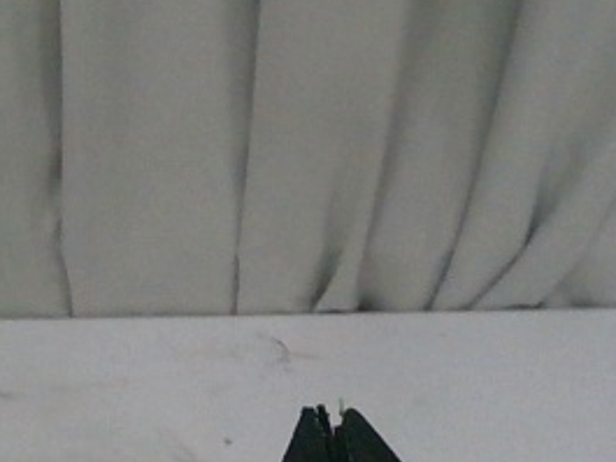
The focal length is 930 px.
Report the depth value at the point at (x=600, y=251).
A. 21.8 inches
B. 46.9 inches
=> A
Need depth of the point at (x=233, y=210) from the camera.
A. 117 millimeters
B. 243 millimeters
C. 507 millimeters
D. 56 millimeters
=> C
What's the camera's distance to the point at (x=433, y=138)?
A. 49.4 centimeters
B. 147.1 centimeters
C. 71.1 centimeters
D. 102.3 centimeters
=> A
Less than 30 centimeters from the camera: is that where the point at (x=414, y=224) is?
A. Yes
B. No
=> B
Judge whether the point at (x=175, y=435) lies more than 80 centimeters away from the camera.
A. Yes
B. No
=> B
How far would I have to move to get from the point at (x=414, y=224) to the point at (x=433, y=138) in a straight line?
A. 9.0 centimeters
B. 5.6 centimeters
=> B
